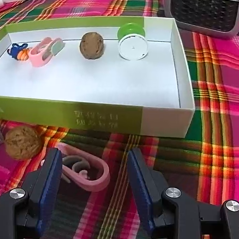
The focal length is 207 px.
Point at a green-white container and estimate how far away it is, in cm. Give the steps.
Location: (133, 41)
Endpoints: (118, 42), (146, 40)
Span in pixels = √((146 − 118)² + (42 − 40)²) = 28 px
Physical span ≈ 3.0 cm
Depth = focal length × physical span / span in pixels = 207 × 3.0 / 28 = 22.2 cm
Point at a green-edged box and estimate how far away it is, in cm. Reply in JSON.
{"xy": [60, 111], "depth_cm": 15.8}
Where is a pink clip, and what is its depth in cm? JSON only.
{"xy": [85, 172], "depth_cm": 13.4}
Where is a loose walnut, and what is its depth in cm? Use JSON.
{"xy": [23, 143], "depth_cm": 14.8}
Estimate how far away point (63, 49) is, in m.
0.262
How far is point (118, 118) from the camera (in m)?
0.150
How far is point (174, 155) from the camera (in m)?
0.146
